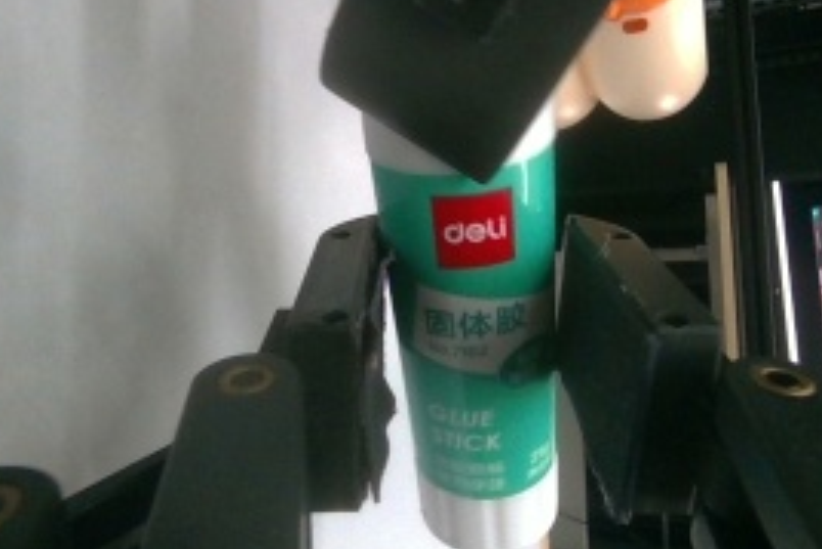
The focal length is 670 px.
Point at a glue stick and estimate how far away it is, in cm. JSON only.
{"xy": [467, 231], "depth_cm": 8.9}
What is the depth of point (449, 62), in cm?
6.7
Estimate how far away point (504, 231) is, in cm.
9.1
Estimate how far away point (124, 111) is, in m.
0.125
